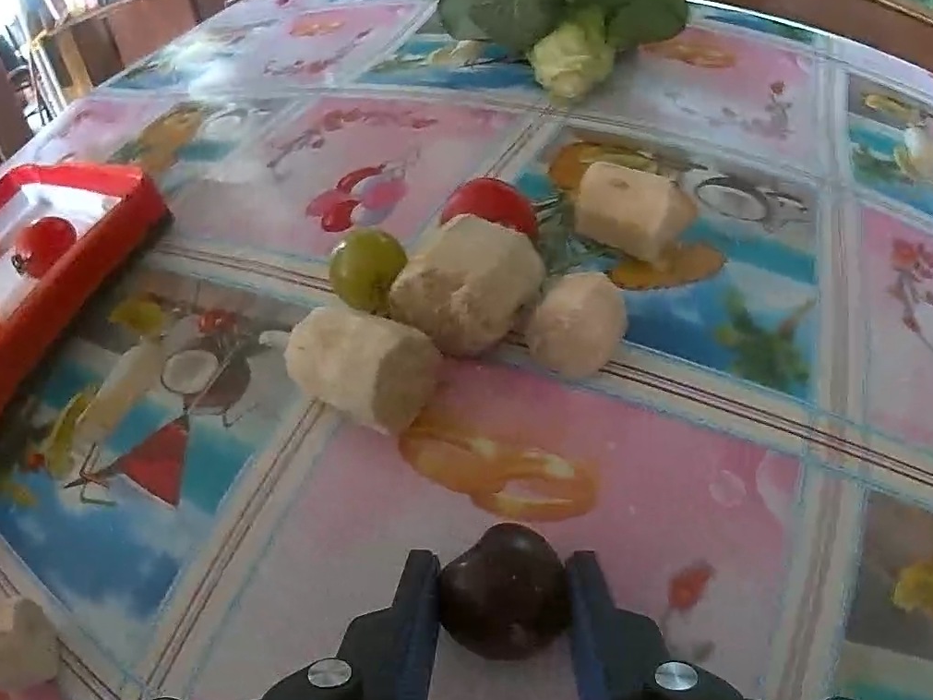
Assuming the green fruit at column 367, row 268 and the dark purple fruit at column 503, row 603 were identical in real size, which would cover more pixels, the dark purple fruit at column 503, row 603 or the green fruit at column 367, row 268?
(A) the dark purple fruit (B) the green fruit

(A)

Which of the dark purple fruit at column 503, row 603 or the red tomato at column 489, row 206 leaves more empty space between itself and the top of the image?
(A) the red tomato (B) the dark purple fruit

(B)

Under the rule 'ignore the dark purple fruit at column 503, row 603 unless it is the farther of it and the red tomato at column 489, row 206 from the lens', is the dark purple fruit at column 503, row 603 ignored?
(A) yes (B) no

(A)

